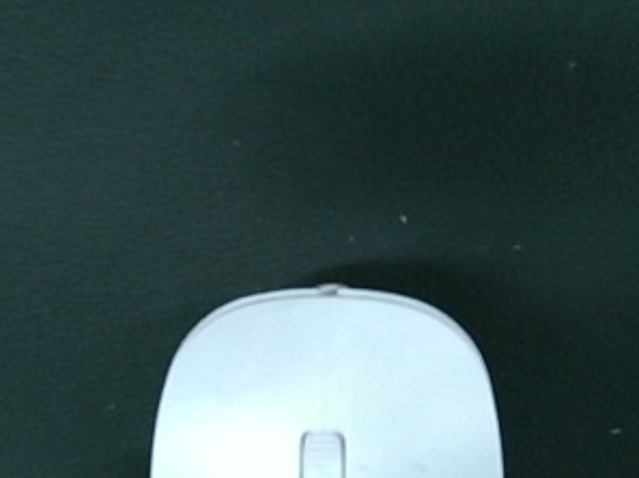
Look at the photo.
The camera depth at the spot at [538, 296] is 163 millimetres.
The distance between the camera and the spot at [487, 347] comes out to 165 millimetres.
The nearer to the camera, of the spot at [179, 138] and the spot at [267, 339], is the spot at [267, 339].
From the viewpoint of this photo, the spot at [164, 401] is 139 millimetres away.
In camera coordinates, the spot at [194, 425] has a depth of 138 millimetres.
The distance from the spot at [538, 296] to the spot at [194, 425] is 71 millimetres.
